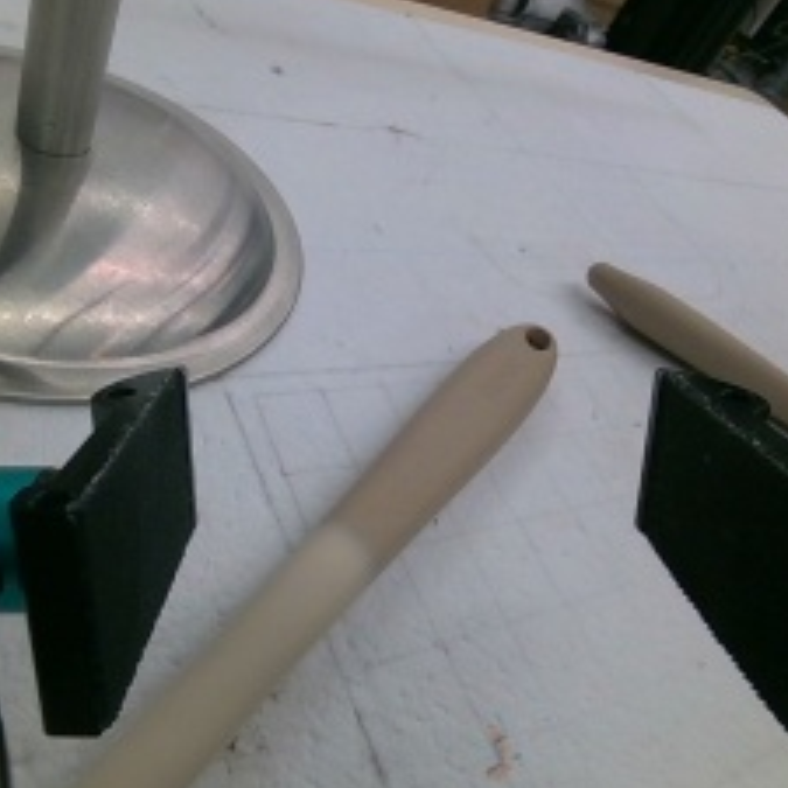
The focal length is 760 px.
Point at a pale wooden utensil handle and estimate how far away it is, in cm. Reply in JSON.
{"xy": [474, 415], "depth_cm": 19.2}
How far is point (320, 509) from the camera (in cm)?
17.1
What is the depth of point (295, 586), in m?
0.143
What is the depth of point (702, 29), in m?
1.598
